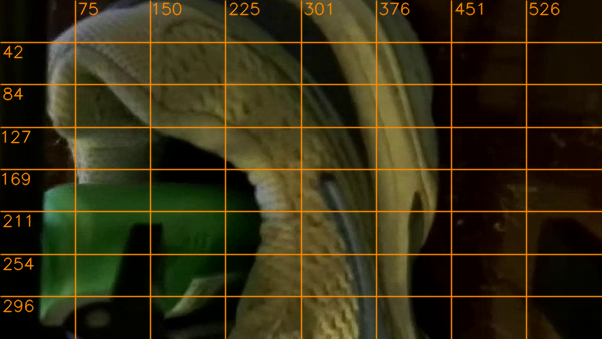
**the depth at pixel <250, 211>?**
about 7.6 inches

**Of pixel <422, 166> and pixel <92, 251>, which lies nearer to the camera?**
pixel <92, 251>

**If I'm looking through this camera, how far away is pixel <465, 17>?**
about 8.6 inches

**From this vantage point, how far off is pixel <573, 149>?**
about 8.3 inches

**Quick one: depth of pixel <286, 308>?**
about 6.6 inches

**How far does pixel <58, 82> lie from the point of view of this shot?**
about 6.8 inches

